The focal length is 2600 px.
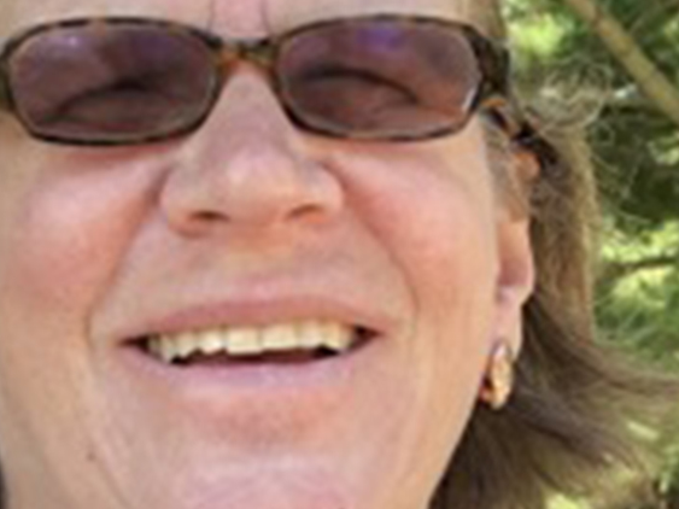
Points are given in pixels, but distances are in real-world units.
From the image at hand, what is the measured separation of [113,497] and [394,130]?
0.75 ft

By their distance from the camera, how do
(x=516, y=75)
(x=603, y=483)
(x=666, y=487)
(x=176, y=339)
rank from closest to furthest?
(x=176, y=339) < (x=516, y=75) < (x=603, y=483) < (x=666, y=487)

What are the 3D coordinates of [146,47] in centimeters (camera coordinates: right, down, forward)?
(-9, -10, 125)

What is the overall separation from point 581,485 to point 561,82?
297mm

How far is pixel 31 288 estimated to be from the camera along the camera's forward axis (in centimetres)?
122

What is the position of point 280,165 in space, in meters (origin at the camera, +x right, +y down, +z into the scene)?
(-0.03, -0.04, 1.23)

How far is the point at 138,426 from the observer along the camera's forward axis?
1.20 m

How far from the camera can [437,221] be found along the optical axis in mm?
1276

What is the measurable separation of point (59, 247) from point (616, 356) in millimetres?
669

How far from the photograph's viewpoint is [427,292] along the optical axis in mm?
1266

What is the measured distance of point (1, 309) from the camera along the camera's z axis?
1245mm

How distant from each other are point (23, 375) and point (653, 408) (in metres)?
0.69

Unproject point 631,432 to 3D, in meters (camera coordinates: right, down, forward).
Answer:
(0.20, 0.12, 1.80)

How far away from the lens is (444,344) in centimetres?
128

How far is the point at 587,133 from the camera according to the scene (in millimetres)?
1858

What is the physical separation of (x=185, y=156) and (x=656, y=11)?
9.29m

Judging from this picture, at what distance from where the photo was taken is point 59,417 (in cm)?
123

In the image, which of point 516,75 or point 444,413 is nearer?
point 444,413

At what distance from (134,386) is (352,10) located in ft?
0.76

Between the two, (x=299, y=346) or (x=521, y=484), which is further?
(x=521, y=484)

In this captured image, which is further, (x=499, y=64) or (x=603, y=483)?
(x=603, y=483)

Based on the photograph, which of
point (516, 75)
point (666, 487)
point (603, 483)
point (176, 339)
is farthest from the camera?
point (666, 487)

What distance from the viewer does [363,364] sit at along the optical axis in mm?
1222
